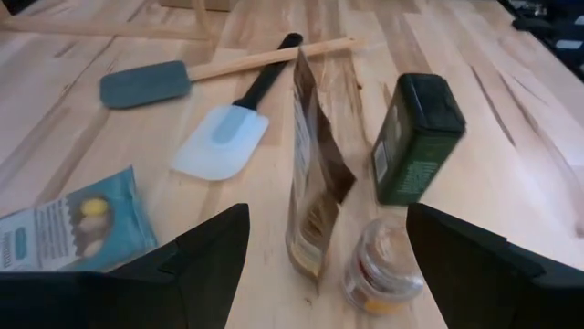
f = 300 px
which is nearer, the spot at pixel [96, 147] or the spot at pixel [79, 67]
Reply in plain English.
That would be the spot at pixel [96, 147].
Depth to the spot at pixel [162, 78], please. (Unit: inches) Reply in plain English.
11.9 inches or so.
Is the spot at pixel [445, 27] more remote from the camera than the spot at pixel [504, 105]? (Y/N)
Y.
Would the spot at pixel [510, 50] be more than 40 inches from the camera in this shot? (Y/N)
N.
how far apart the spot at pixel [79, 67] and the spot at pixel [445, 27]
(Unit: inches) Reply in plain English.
Roughly 18.7 inches.
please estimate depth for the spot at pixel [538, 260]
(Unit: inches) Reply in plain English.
2.5 inches, roughly.
